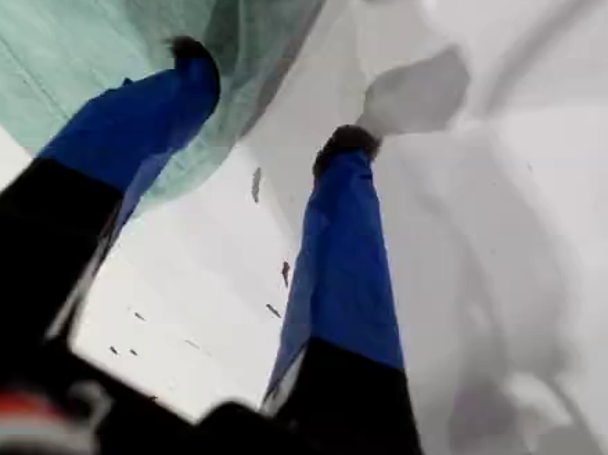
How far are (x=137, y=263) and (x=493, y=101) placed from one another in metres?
0.134

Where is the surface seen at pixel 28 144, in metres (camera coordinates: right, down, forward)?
(-0.085, -0.026, 0.211)

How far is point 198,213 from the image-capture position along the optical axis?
0.671ft

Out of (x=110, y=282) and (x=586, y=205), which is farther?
(x=110, y=282)

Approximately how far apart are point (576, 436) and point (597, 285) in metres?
0.060

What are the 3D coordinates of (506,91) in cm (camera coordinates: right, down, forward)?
(4.4, -2.9, 14.5)

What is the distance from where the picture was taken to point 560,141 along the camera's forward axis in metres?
0.146

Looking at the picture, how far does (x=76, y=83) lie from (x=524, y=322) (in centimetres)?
13.8

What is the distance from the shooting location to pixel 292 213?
19.1 centimetres

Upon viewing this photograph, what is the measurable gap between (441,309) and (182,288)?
3.46 inches

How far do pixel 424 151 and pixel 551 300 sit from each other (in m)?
0.053

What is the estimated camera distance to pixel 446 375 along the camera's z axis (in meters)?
0.211

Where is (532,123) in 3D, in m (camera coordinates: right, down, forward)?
(0.050, -0.023, 0.147)

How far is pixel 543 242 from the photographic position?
166mm

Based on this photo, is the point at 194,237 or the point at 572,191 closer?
the point at 572,191

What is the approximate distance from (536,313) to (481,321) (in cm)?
1.6

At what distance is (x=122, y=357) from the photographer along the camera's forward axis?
27.2 centimetres

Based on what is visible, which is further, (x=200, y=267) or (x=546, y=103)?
(x=200, y=267)

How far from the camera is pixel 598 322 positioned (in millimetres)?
173

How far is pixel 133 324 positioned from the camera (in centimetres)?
25.4

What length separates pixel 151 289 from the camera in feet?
0.777
